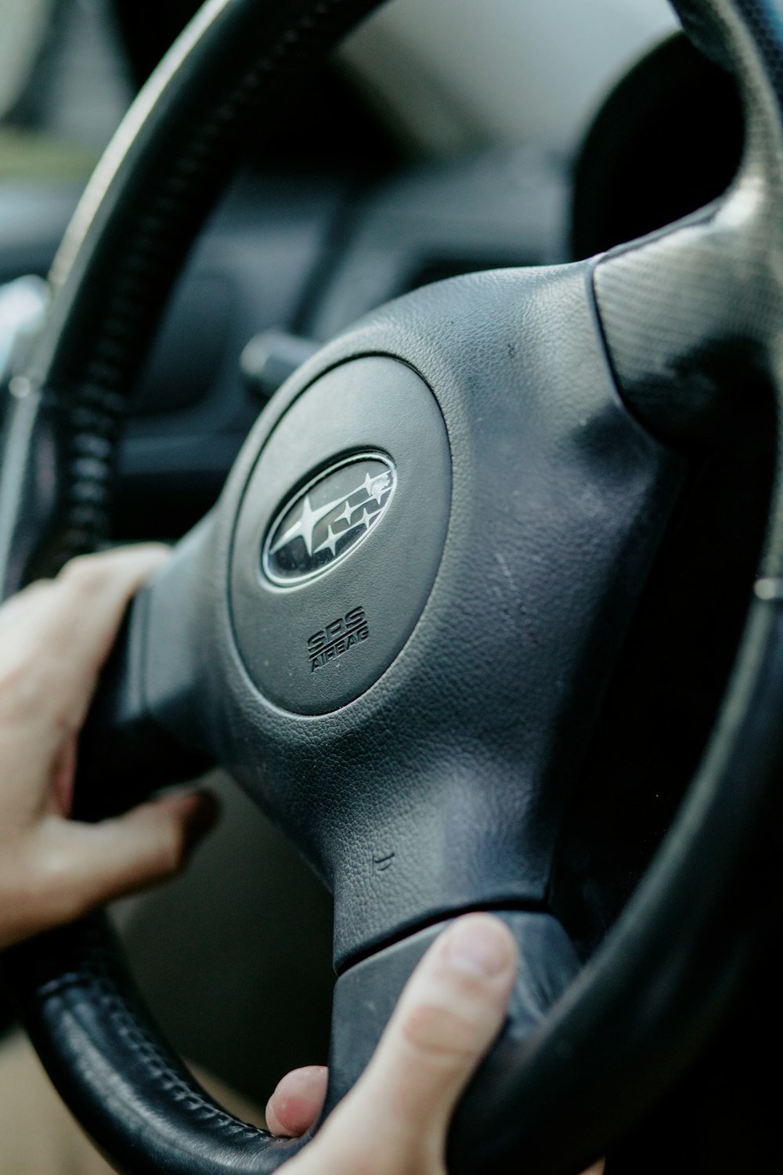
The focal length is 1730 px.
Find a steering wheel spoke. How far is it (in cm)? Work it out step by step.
Pixel: (155, 690)
Edge pixels: (115, 812), (207, 516)
Size in pixels = √((207 − 115)² + (812 − 516)²) = 310 px
Actual size ≈ 10.2 cm
Distance = focal length × actual size / size in pixels = 1730 × 10.2 / 310 = 56.9 cm
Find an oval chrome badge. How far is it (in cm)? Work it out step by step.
Pixel: (328, 518)
Edge pixels: (267, 577), (389, 460)
Size in pixels = √((389 − 267)² + (577 − 460)²) = 169 px
Actual size ≈ 4.8 cm
Distance = focal length × actual size / size in pixels = 1730 × 4.8 / 169 = 49.1 cm
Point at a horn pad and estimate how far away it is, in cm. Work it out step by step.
Pixel: (340, 536)
Edge pixels: (295, 712), (390, 359)
Size in pixels = √((390 − 295)² + (712 − 359)²) = 366 px
Actual size ≈ 10.3 cm
Distance = focal length × actual size / size in pixels = 1730 × 10.3 / 366 = 48.7 cm
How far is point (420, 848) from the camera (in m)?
0.446
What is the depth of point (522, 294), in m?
0.476
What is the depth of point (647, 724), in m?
0.463
